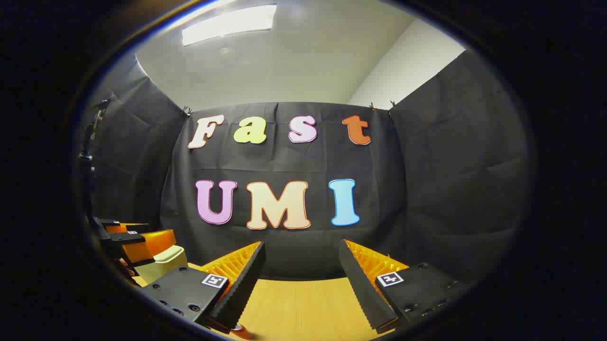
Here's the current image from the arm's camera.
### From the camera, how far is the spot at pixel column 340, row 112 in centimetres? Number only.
111.0

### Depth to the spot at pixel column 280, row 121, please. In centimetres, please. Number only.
104.6

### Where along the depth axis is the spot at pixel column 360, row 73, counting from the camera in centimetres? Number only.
164.7

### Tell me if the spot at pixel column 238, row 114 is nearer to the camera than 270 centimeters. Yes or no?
yes

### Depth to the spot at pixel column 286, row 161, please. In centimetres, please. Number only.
94.0

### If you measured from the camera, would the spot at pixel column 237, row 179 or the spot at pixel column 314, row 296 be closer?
spot at pixel column 314, row 296

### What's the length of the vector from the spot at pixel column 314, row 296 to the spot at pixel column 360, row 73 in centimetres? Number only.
288.3

